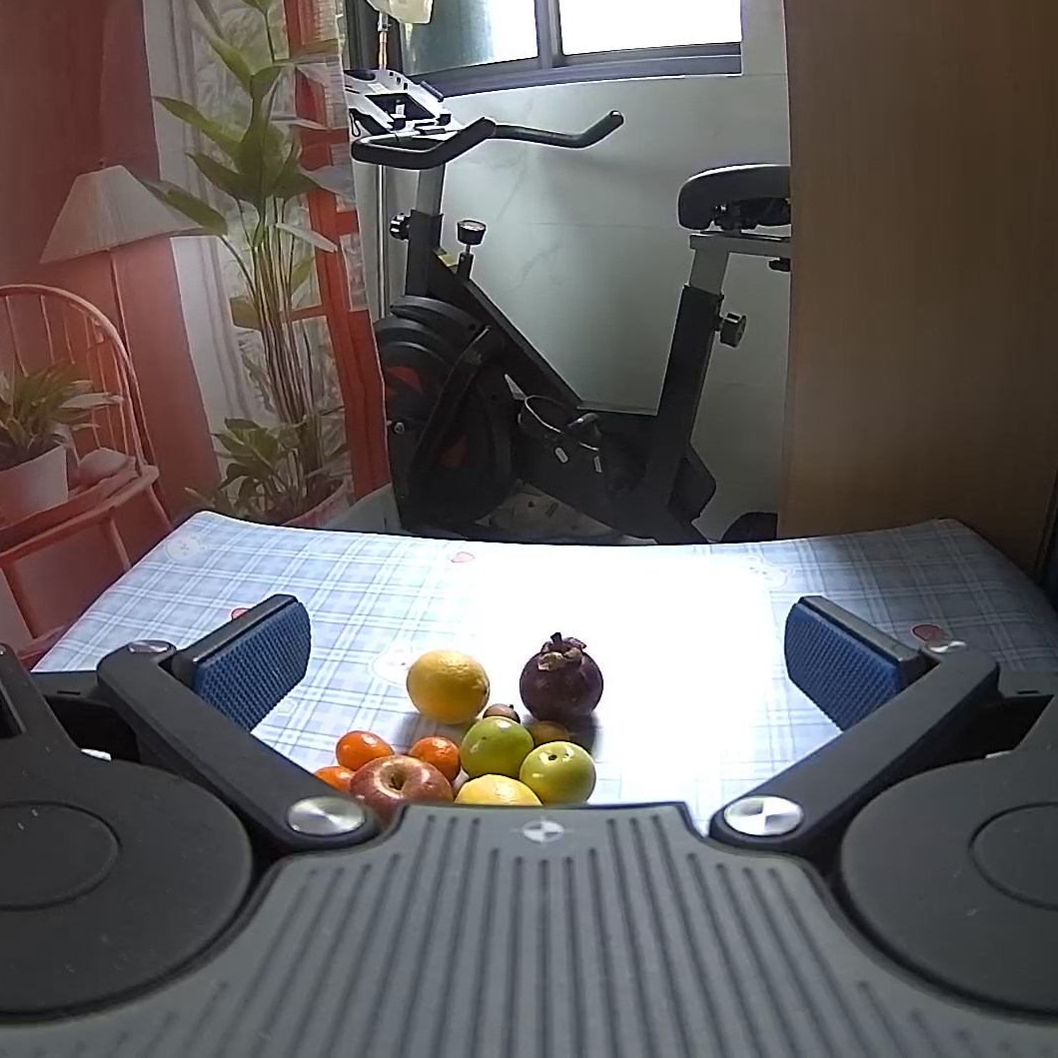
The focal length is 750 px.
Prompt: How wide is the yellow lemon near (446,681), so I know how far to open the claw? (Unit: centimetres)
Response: 5.9 centimetres.

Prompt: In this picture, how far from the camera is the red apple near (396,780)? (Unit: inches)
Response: 15.8 inches.

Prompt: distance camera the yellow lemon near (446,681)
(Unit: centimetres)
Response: 49.1 centimetres.

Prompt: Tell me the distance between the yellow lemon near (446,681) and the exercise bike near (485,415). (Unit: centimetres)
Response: 96.4 centimetres.

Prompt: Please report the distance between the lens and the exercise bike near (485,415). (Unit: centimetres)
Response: 143.5 centimetres.

